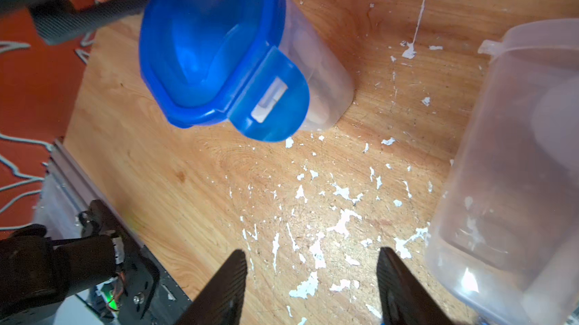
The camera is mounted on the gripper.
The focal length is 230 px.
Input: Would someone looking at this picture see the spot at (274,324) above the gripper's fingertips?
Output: No.
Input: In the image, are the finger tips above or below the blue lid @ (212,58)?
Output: Below.
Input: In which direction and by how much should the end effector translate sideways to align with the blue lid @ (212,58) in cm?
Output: 4.4 cm left.
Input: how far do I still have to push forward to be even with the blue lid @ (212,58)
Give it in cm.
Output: 3.8 cm.
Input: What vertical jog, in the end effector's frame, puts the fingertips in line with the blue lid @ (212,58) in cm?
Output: 7.0 cm up.
